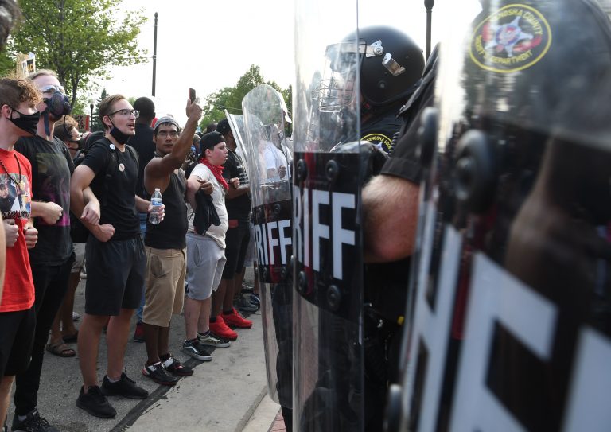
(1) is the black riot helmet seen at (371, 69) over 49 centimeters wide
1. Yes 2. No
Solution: 2.
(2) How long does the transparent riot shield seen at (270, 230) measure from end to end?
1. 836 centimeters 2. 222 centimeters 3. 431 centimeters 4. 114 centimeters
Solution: 4.
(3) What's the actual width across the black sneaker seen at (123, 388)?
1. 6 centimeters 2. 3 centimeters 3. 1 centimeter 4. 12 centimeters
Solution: 4.
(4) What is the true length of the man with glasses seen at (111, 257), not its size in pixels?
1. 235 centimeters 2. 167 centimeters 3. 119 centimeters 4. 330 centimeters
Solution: 2.
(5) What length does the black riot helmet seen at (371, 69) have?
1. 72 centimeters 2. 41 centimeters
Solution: 2.
